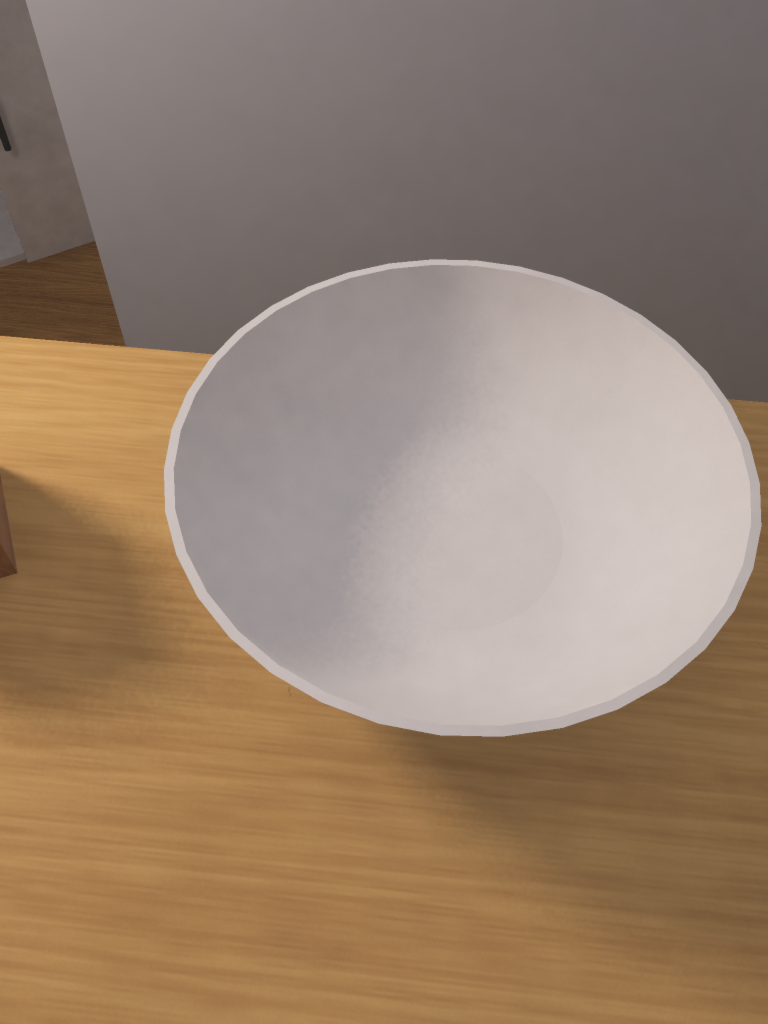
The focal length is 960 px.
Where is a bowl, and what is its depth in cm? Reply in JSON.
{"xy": [462, 498], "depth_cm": 34.4}
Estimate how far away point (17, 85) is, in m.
1.48
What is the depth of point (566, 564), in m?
0.33
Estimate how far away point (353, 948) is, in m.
0.26
